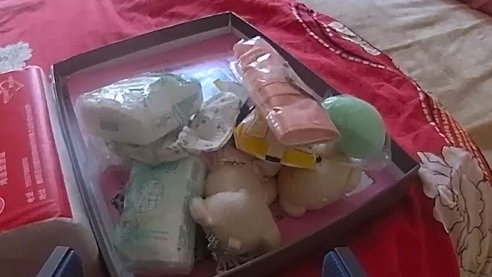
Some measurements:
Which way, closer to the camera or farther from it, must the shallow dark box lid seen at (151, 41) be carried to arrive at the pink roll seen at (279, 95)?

closer

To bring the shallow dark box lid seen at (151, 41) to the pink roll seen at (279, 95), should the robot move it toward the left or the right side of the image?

right

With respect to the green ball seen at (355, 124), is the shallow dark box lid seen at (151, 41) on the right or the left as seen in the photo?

left

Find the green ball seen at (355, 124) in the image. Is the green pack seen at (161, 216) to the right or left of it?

left

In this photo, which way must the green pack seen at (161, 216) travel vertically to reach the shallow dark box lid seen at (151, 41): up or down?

up

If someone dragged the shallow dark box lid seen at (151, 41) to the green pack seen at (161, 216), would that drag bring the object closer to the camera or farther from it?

closer

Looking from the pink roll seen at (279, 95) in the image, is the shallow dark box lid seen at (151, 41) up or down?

up

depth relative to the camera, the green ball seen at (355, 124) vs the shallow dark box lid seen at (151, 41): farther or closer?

closer

